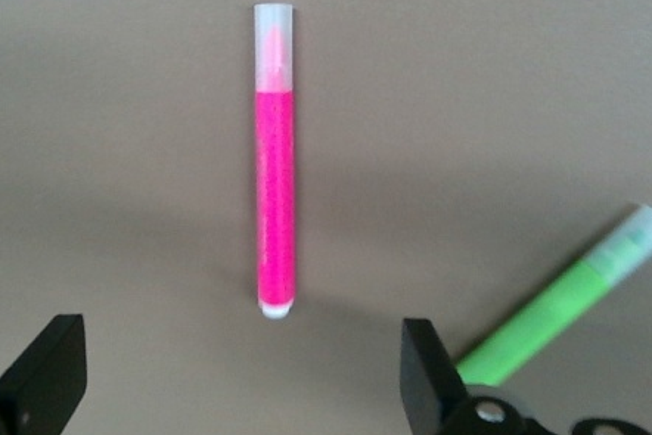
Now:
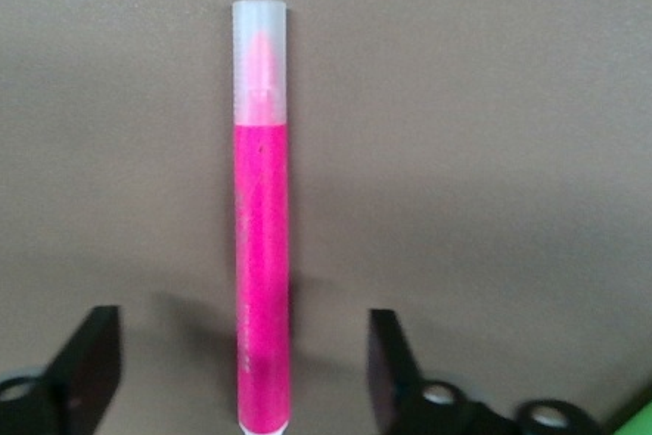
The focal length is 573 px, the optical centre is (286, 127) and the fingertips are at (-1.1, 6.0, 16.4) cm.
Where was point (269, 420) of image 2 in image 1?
[279, 297]
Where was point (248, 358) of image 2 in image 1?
[265, 256]
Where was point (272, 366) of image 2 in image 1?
[281, 261]
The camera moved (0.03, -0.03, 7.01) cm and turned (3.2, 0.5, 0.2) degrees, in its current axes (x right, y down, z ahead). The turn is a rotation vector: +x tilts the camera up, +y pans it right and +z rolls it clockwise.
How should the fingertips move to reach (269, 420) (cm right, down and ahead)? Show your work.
Same point in image 1: (279, 297)
Lens distortion: small
Without the rotation = (279, 297) rotated by (-3.2, -0.5, -0.2) degrees = (274, 333)
Parallax in y = 333 - 420 = -87 px
Pixels from centre = 333 - 127 = 206 px
Depth = (focal length * move down - pixels from centre * move ahead) / parallax = (573 * (-0.03) - 206 * 7.01) / (-87) = (-17.19 - 1444.06) / (-87) = -1461.25 / (-87) = 16.8 cm
Right of the camera = (x - centre x) * depth / focal length = (269 - 286) * 16.8 / 573 = -0.5 cm
Down from the camera = (y - centre y) * depth / focal length = (420 - 127) * 16.8 / 573 = 8.6 cm
Offset = (right, down, depth) - fingertips = (-0.5, 8.6, 16.8) - (-1.1, 6.0, 16.4) = (0.6, 2.6, 0.4) cm
Would the fingertips close on that exact spot? no
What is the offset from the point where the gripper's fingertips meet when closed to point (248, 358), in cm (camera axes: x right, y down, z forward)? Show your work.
Same point in image 1: (265, 256)
Lens distortion: small
Without the rotation = (265, 256) rotated by (-3.2, -0.5, -0.2) degrees = (260, 290)
Parallax in y = 290 - 358 = -68 px
Pixels from centre = 290 - 127 = 163 px
Depth = (focal length * move down - pixels from centre * move ahead) / parallax = (573 * (-0.03) - 163 * 7.01) / (-68) = (-17.19 - 1142.63) / (-68) = -1159.82 / (-68) = 17.1 cm
Right of the camera = (x - centre x) * depth / focal length = (248 - 286) * 17.1 / 573 = -1.1 cm
Down from the camera = (y - centre y) * depth / focal length = (358 - 127) * 17.1 / 573 = 6.9 cm
Offset = (right, down, depth) - fingertips = (-1.1, 6.9, 17.1) - (-1.1, 6.0, 16.4) = (0.0, 0.9, 0.7) cm
Would the fingertips close on that exact spot? maybe
